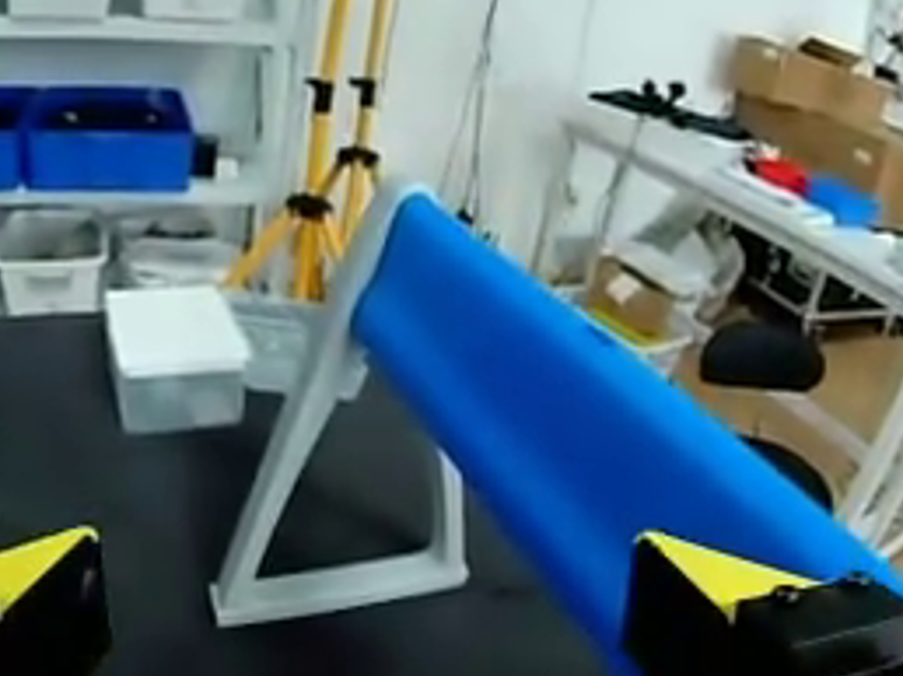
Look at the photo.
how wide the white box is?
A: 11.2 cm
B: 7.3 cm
A
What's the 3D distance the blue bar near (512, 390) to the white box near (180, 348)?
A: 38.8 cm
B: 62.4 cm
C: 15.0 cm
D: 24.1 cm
A
